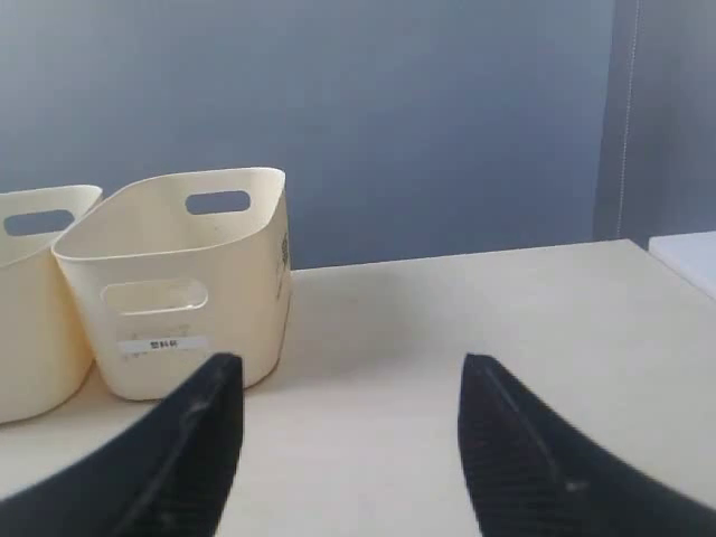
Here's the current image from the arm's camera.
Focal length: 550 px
Camera-to-spot at pixel [571, 242] range (mm)? Return JSON.
Answer: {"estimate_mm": 1032}
What is the distance between the camera and the spot at pixel [344, 215] (mm)? Return JSON.
Answer: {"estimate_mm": 984}
Say how far the spot at pixel [344, 215] is from the spot at pixel [166, 178]. Answer in mm. Return JSON.
Answer: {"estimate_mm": 400}
Looking at this photo, would you say the spot at pixel [145, 345] is nearer to the camera than the spot at pixel [115, 208]? Return JSON.
Answer: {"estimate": true}
How far does the spot at pixel [628, 165] lie from the point of view of this shot (mm)? Return JSON.
Answer: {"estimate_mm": 929}
farther from camera: the spot at pixel [319, 78] or the spot at pixel [166, 178]? Return JSON.
Answer: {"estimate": "spot at pixel [319, 78]"}
